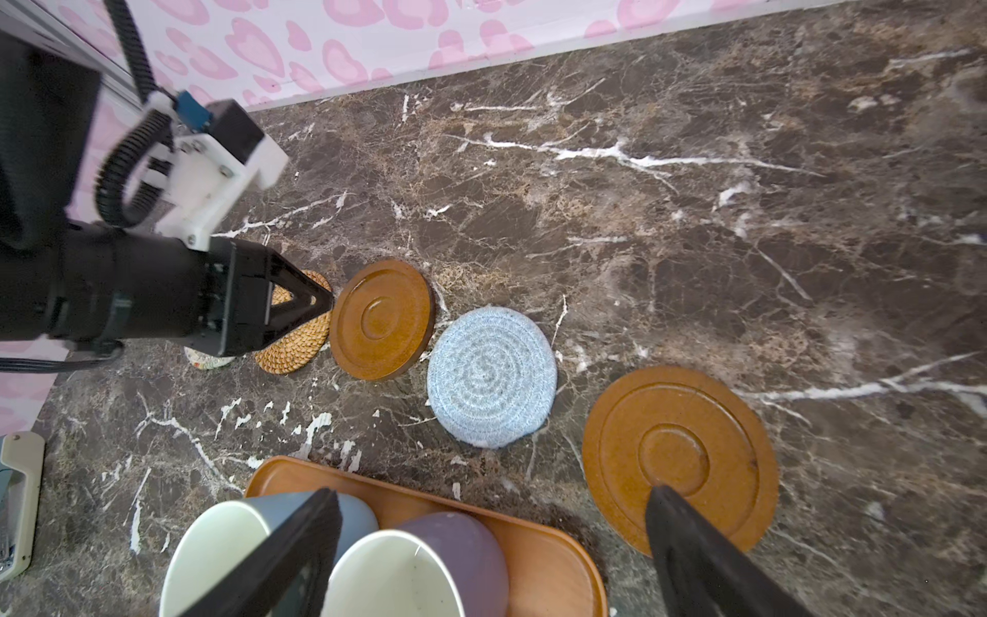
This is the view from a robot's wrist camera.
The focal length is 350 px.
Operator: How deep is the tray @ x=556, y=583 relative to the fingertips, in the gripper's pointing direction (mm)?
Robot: About 62 mm along the axis.
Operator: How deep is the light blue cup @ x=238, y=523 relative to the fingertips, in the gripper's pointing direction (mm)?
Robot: About 72 mm along the axis.
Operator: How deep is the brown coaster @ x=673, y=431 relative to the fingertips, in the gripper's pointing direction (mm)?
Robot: About 103 mm along the axis.
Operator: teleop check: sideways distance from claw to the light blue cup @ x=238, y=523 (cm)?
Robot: From here, 15.0 cm left.
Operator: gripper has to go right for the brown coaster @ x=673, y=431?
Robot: yes
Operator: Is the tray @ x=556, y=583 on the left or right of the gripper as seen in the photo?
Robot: For the tray @ x=556, y=583, it's right.
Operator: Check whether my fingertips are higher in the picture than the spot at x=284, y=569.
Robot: Yes.
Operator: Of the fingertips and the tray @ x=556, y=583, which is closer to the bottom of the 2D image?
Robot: The tray @ x=556, y=583 is nearer the bottom of the 2D image than the fingertips.
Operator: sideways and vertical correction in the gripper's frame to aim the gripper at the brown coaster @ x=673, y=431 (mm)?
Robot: It's 120 mm right and 79 mm down in the gripper's frame.
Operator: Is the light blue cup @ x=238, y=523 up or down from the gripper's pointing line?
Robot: The gripper should go down.
